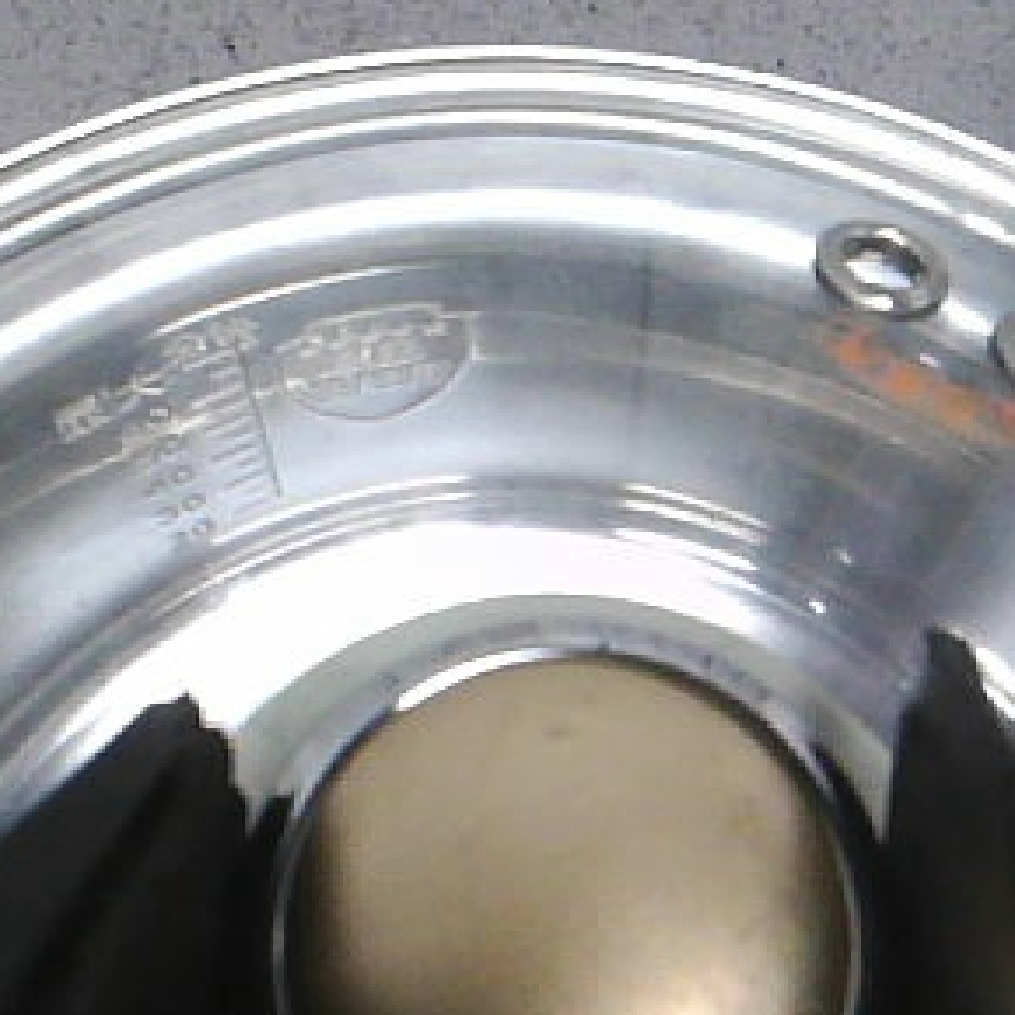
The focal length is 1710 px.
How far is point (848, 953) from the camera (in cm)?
10.8
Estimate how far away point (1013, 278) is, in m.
0.21
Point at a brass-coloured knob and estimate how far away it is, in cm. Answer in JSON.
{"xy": [572, 971], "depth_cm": 10.5}
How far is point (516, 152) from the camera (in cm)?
21.3
